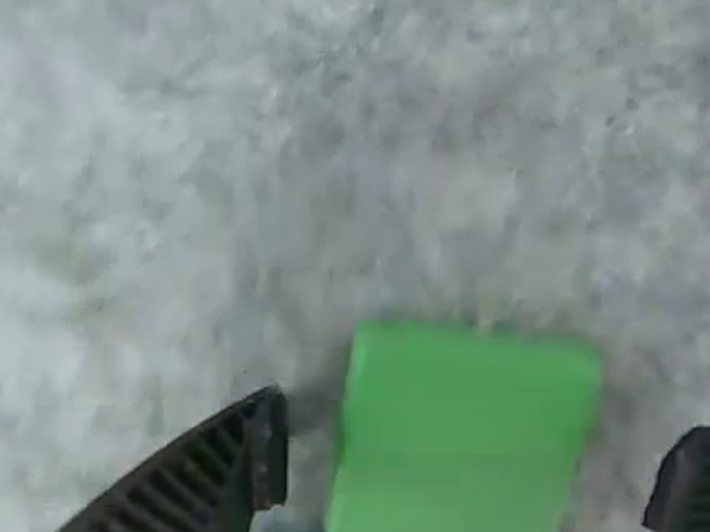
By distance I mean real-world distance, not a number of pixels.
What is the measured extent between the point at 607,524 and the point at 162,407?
0.077m

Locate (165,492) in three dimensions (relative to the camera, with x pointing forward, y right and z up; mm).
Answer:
(98, -25, -30)

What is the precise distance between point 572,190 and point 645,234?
0.013m

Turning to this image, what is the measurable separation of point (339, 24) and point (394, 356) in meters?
0.047

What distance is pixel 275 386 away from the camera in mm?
118

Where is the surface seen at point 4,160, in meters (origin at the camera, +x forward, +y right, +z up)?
(0.108, -0.050, 0.015)

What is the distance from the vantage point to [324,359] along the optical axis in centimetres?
11.7

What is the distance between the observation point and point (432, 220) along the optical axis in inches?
4.44

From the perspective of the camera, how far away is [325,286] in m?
0.114

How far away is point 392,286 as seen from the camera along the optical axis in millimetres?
115

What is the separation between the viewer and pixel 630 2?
0.352ft

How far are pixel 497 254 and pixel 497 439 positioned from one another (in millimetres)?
28

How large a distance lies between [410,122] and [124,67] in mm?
41

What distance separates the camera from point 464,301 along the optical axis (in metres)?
0.116

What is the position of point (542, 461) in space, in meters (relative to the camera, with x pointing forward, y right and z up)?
(0.112, 0.028, -0.029)

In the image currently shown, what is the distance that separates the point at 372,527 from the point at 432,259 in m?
0.042

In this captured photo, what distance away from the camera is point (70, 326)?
0.114 m

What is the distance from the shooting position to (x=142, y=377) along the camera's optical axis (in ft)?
0.383
